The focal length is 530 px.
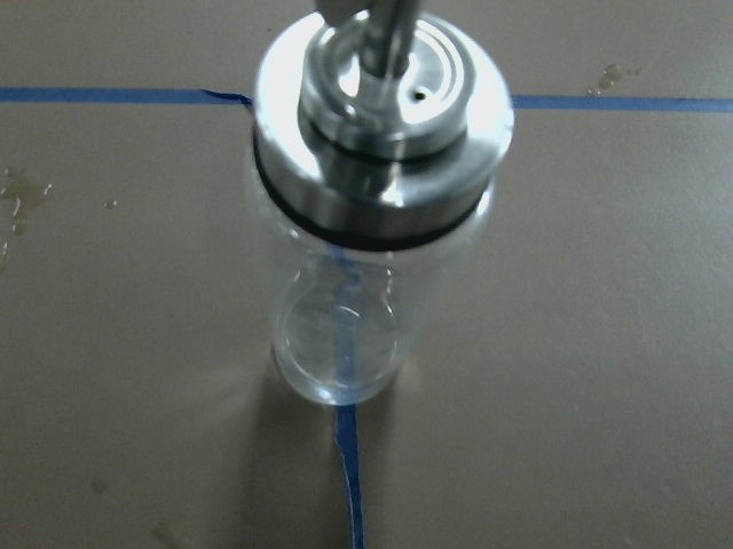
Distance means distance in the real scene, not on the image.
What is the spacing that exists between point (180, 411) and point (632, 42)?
36.1 centimetres

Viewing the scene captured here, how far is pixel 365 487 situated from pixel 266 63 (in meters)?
0.185

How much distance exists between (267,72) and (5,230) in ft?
0.717

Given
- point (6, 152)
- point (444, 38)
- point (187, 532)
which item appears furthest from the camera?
point (6, 152)

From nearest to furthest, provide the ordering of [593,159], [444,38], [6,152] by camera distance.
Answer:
[444,38], [6,152], [593,159]

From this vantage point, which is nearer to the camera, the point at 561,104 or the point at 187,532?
the point at 187,532

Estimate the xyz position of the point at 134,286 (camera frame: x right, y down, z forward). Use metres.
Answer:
(-0.111, 0.007, 0.252)

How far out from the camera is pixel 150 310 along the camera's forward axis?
0.814ft

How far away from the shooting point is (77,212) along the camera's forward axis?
0.263 metres

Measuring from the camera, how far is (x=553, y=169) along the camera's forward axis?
0.307 meters

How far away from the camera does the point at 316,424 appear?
23.7cm

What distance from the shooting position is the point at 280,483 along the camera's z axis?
0.741 ft

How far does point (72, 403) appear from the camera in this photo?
229 millimetres

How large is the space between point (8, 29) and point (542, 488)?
0.375 m

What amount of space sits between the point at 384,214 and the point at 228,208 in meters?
0.188

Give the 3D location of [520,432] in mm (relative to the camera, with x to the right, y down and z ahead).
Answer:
(71, 75, 246)

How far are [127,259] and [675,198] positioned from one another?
30.3 cm

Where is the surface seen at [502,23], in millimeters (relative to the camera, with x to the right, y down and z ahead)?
(88, -165, 349)

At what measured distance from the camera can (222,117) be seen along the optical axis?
0.294 meters

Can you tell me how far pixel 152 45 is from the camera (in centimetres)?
30.8

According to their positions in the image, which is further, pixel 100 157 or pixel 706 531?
pixel 100 157

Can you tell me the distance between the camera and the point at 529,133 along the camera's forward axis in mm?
316

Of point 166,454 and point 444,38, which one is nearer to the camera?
point 444,38
